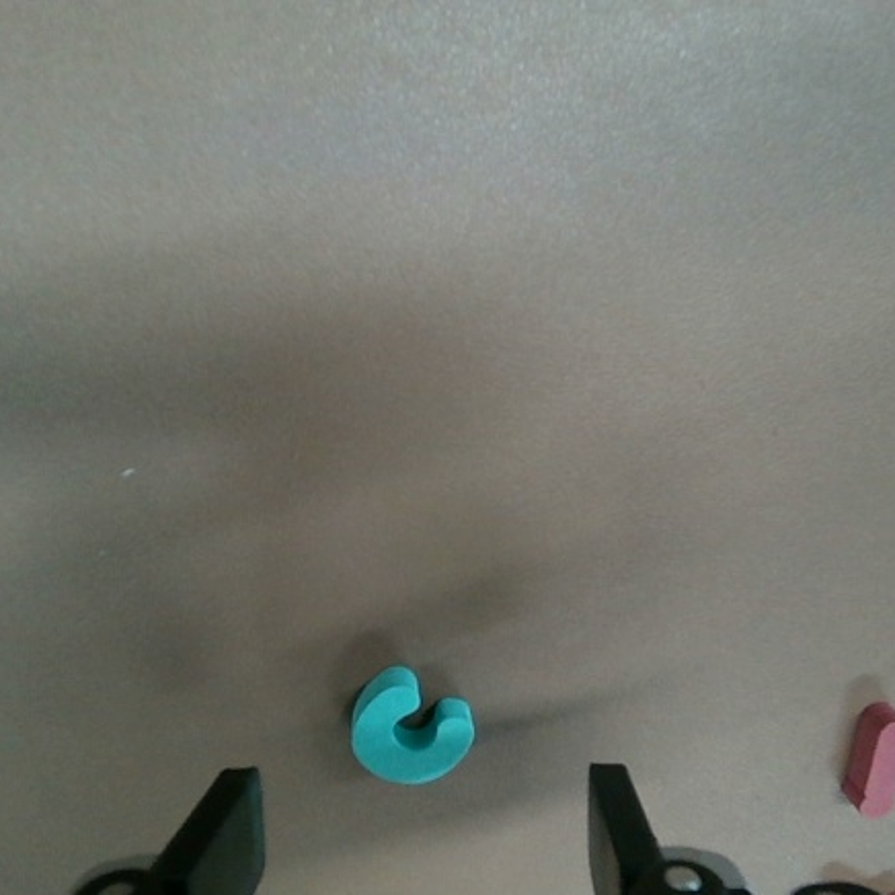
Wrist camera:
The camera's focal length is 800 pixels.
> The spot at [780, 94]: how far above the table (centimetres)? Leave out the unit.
0.0
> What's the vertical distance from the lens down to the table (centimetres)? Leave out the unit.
14.6
